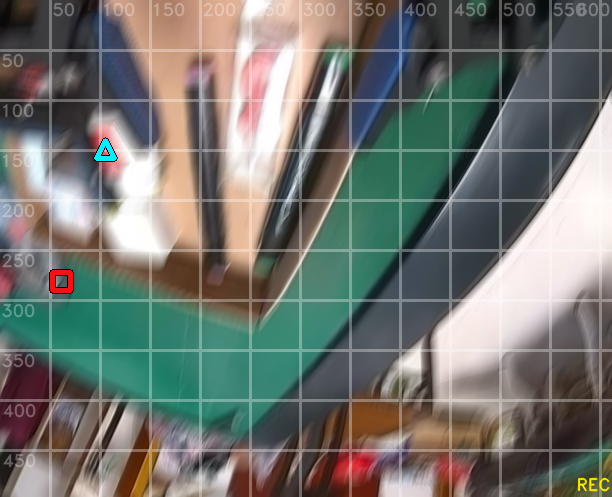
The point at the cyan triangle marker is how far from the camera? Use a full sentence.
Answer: The range from the camera to the point at the cyan triangle marker is 0.145 metres.
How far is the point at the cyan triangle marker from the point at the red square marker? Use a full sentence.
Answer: distance from the point at the cyan triangle marker to the point at the red square marker is roughly 0.252 metres
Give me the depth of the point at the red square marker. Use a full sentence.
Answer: The distance between the lens and the point at the red square marker is 0.307 metres.
